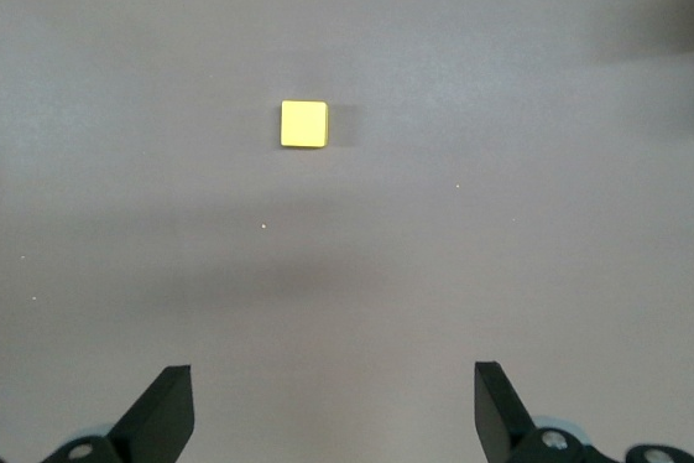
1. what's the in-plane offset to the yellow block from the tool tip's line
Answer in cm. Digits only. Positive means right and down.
-5.3, -10.5
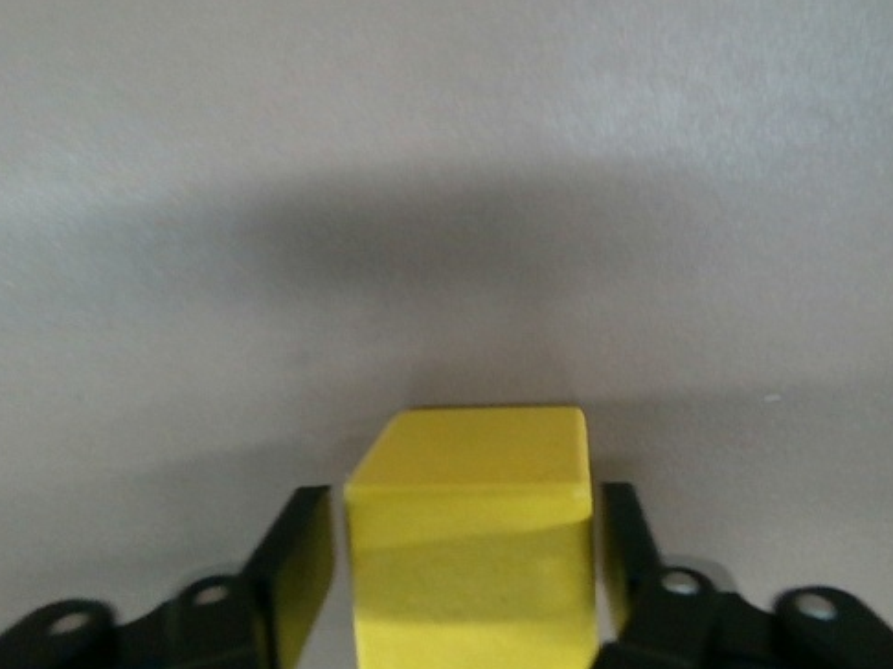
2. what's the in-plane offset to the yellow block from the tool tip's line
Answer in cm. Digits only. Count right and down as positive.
0.2, -1.7
